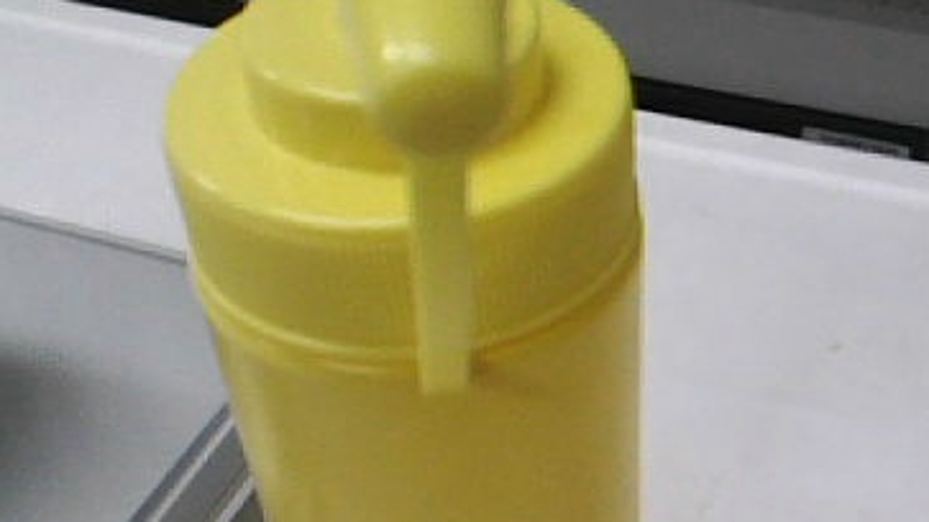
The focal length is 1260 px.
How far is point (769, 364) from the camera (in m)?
0.362
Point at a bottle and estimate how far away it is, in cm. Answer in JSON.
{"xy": [405, 136], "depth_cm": 7.8}
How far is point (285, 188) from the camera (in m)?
0.145
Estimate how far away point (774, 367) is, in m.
0.362
